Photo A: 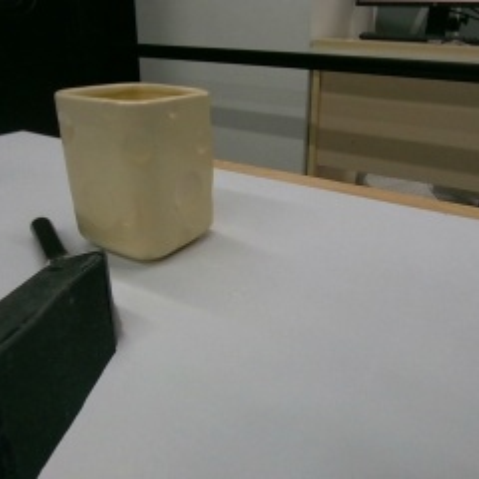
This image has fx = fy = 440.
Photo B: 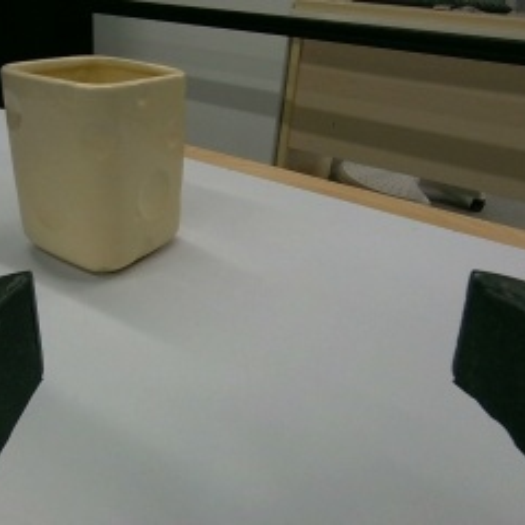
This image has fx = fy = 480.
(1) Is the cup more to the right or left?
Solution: Left
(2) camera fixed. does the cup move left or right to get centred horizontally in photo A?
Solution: Right
